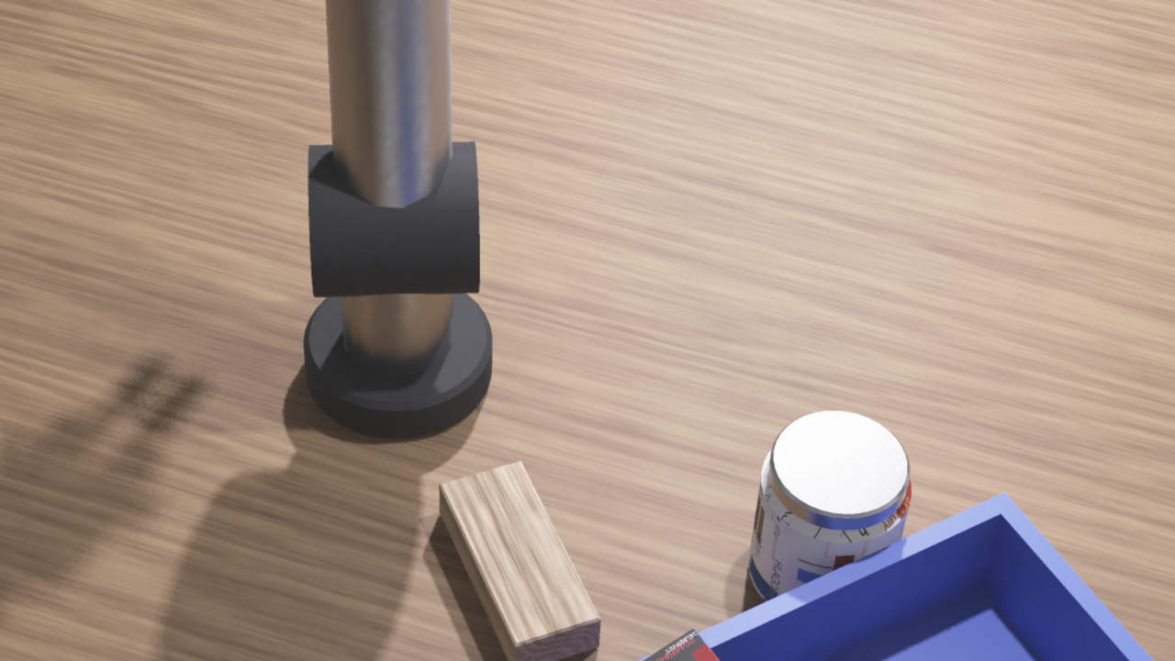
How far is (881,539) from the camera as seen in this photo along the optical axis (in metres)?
1.318

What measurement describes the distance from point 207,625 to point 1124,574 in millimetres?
567

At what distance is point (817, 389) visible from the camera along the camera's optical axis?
150.9 centimetres

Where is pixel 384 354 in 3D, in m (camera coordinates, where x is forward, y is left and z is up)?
(1.441, 0.130, -0.015)

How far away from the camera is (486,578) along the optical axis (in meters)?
1.353

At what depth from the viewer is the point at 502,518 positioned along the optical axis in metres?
1.385

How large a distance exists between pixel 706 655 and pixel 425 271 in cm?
30.2

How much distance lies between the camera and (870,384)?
59.62 inches

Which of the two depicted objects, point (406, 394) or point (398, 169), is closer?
point (398, 169)

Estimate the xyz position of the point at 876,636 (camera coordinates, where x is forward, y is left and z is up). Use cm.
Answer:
(136.9, -17.5, -18.5)

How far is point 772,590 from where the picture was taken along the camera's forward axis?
4.484 ft

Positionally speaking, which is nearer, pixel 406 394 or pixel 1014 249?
pixel 406 394

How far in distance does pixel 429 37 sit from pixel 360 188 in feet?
0.354

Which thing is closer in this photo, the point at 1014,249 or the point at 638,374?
the point at 638,374

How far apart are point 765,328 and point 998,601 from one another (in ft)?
0.873

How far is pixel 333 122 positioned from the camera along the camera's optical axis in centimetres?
134.8

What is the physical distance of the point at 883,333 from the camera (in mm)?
1547
